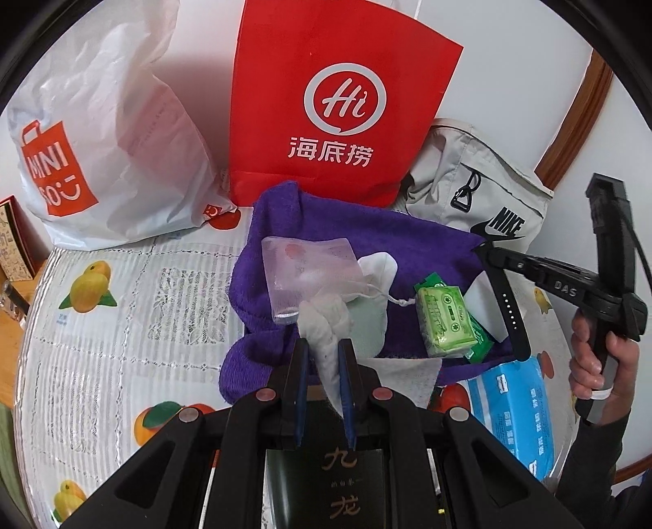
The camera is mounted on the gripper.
1. Roughly how far is the fruit-printed cover at (122, 326) from the rumpled purple towel at (367, 232) in the actual scene? Measure in cm.
roughly 29.6 centimetres
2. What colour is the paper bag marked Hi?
The paper bag marked Hi is red.
3. Less than 20 centimetres between the lens and the crumpled white tissue wad at (326, 326)? Yes or no?
yes
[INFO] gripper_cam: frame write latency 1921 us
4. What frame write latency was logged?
The logged frame write latency was 1921 us.
5. Can you tell if the dark box at (326, 488) is more than 20 centimetres away from the camera? Yes or no?
no
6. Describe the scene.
A table with a fruit-print cover holds several bags, a crumpled cloth and some small packets. Black gripper jaws reach in from the bottom, and a hand on the right holds another black device.
